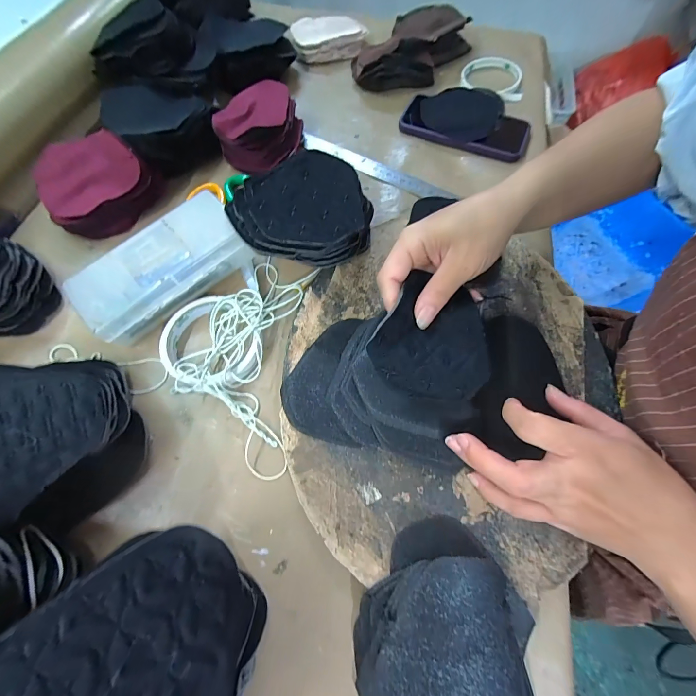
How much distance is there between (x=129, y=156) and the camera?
1.064 ft

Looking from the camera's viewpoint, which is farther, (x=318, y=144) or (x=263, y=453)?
(x=318, y=144)

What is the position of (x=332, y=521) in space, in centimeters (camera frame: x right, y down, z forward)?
(-1.2, 13.0, 23.8)

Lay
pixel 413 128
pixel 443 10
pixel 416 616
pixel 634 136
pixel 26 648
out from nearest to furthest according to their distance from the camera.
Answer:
pixel 26 648 < pixel 416 616 < pixel 634 136 < pixel 413 128 < pixel 443 10

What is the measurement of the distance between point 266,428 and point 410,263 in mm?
183

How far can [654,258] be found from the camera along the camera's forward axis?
112.5 cm

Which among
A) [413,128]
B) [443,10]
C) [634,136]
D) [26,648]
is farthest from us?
[443,10]

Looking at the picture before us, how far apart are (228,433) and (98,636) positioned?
0.150 metres

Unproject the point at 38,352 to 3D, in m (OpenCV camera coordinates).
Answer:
(-0.290, 0.004, 0.297)

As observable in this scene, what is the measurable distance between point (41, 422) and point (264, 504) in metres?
0.164

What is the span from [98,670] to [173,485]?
5.42 inches

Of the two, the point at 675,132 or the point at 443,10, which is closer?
the point at 675,132

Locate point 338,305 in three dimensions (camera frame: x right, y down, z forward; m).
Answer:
(-0.009, -0.042, 0.312)

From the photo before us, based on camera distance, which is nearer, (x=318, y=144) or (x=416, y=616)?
(x=416, y=616)

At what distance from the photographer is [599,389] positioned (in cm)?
27.7

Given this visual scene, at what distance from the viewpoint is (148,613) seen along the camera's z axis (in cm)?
14.5

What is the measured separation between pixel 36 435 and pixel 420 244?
29.5 centimetres

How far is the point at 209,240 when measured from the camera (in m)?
0.289

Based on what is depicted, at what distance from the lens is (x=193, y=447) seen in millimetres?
271

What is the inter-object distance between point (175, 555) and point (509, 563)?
0.716 feet

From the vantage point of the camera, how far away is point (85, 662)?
0.129 meters

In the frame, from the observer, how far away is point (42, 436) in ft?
0.695

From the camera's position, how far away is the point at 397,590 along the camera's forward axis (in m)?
0.212
